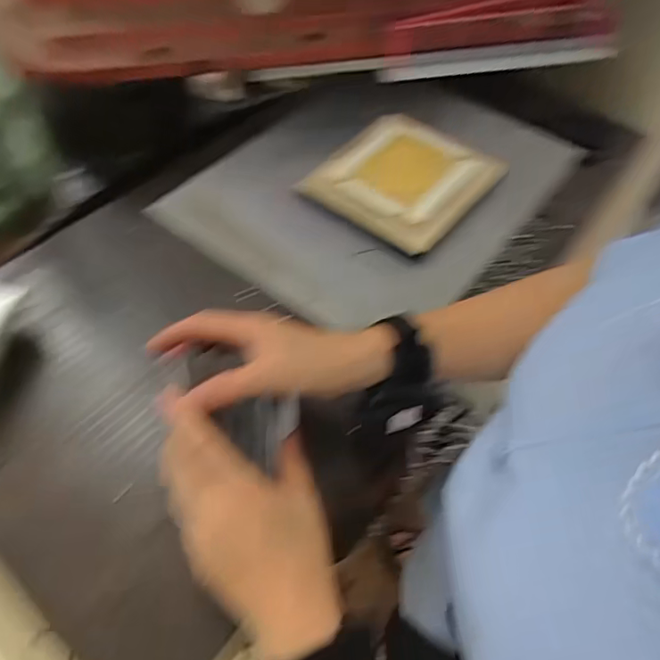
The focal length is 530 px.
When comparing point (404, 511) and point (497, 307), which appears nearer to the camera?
point (497, 307)

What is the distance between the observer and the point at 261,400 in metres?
0.369

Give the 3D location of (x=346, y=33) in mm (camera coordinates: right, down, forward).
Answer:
(20, -364, 654)

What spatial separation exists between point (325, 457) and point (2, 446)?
0.932 ft

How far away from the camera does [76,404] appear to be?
0.494 meters

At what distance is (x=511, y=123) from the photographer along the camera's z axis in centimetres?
71.6

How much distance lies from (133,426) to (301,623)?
28.1 cm

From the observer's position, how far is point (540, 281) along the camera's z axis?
0.417 m

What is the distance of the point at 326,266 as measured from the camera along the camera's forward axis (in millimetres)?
535

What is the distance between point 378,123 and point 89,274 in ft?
1.249

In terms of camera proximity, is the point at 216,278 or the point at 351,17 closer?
the point at 216,278

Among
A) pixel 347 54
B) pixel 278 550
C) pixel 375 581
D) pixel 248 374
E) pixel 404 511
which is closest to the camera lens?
pixel 278 550

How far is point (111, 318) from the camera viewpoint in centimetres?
53.7

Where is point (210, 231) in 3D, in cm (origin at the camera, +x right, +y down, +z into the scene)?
(-12.5, -10.2, 55.4)

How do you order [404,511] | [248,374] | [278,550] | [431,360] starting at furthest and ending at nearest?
[404,511], [431,360], [248,374], [278,550]

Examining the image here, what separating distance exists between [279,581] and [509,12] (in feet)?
2.461

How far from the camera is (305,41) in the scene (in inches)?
25.38

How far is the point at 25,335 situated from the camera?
50.2 centimetres

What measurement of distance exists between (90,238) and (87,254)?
18 mm

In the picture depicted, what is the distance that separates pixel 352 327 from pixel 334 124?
11.89 inches

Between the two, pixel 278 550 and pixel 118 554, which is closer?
pixel 278 550

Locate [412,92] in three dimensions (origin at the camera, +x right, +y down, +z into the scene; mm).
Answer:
(107, -309, 692)

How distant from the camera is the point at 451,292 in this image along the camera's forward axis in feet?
1.781
